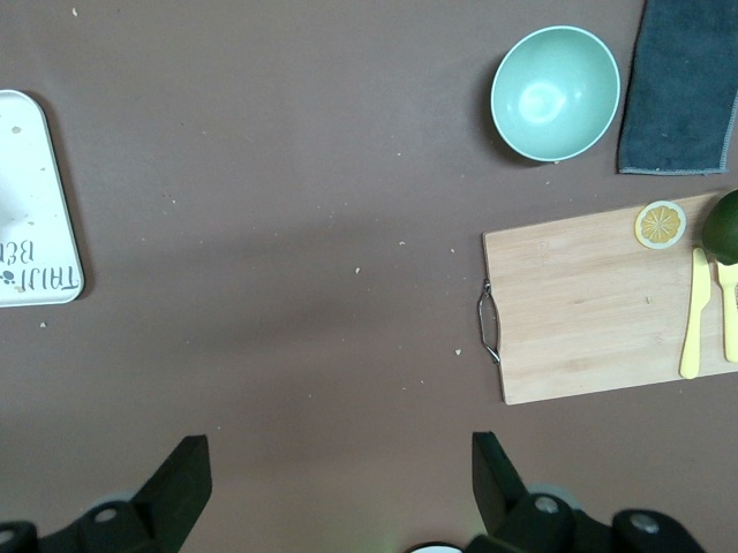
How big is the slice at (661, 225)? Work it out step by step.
True size ≈ 5.9 cm
Edge pixels: (635, 225), (685, 225)
Apparent size = 685 − 635 = 50 px
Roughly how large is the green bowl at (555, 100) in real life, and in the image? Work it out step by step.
True size ≈ 13.5 cm
Edge pixels: (555, 27), (555, 160)
Apparent size = 160 − 27 = 133 px
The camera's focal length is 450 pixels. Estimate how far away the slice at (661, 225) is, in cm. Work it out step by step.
Distance from the camera = focal length × true size / apparent size = 450 × 5.9 / 50 = 53.1 cm
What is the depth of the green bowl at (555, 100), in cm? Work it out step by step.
Distance from the camera = focal length × true size / apparent size = 450 × 13.5 / 133 = 45.7 cm
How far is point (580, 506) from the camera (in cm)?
64.0
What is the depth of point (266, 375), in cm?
61.3
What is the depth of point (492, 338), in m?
0.584
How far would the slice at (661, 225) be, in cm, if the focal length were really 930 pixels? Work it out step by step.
Distance from the camera = focal length × true size / apparent size = 930 × 5.9 / 50 = 109.7 cm
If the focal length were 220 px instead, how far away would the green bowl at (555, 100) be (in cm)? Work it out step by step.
Distance from the camera = focal length × true size / apparent size = 220 × 13.5 / 133 = 22.3 cm
